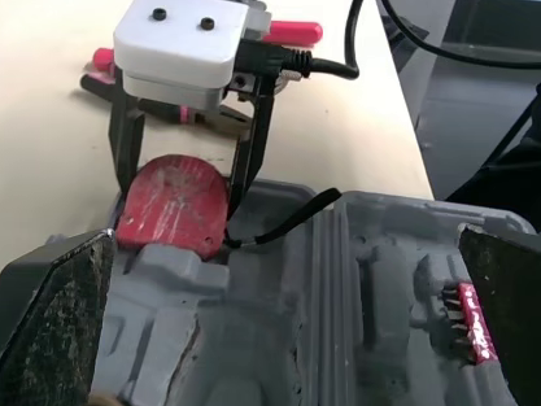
Using depth, how far is pixel (26, 129) from pixel (95, 201)? Answer in centimeters.
About 9.9 centimeters.
Using depth, how far is pixel (187, 162) from pixel (287, 232)? Answer in centimeters.
About 6.9 centimeters.
Using depth, how far is pixel (405, 356) from pixel (457, 317)? Answer in centimeters.
About 3.9 centimeters.
Tell me the depth offset from pixel (457, 317) to pixel (26, 129). Answer in centimeters.
About 9.0 centimeters.
What distance is pixel (33, 83) from the camera at? Answer in centimeters.
About 40.0 centimeters.
How far does pixel (405, 356) lie from the point of view of this shot? Answer in centimeters.
About 24.2 centimeters.
What is the depth value of pixel (187, 162)? Answer in centimeters.
About 29.3 centimeters.
Quick one: depth of pixel (95, 201)? Answer in centimeters.
About 29.9 centimeters.
